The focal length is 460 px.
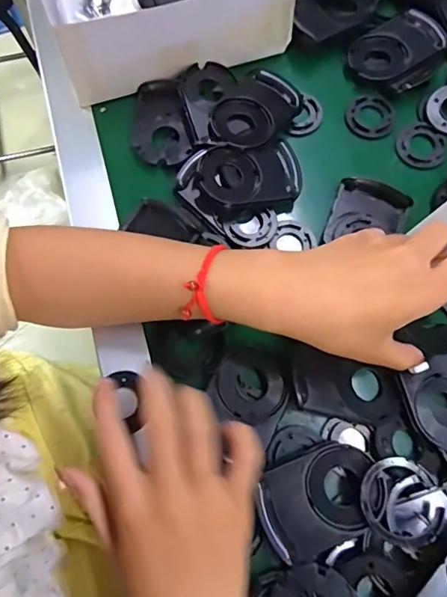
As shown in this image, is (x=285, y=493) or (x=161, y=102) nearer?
(x=285, y=493)

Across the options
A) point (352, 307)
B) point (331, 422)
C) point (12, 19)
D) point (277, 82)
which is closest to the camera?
point (352, 307)

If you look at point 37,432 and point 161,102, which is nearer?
point 161,102

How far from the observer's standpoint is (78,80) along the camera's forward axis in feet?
1.226

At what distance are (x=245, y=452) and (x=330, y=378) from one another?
3.79 inches

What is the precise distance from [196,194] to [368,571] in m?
0.297

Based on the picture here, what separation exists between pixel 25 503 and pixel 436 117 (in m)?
0.502

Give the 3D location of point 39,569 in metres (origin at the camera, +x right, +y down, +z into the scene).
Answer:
(-0.168, 0.245, 0.432)

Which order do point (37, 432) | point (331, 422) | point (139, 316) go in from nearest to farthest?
1. point (139, 316)
2. point (331, 422)
3. point (37, 432)

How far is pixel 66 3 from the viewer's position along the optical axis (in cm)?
38.8

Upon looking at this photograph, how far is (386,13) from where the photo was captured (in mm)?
430

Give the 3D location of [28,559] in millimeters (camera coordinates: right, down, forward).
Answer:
(-176, 232, 423)

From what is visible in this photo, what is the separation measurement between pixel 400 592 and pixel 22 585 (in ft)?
0.998

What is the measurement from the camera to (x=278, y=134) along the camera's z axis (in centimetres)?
38.6

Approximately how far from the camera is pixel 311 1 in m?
0.418

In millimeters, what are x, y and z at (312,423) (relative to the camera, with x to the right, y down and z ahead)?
(64, 89, 351)

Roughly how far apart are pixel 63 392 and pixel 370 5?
487mm

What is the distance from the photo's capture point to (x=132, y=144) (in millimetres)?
389

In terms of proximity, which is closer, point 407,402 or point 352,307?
point 352,307

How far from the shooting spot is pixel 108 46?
34.4 centimetres

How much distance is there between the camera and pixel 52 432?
459mm

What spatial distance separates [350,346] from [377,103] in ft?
0.825

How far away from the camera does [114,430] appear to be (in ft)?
0.962
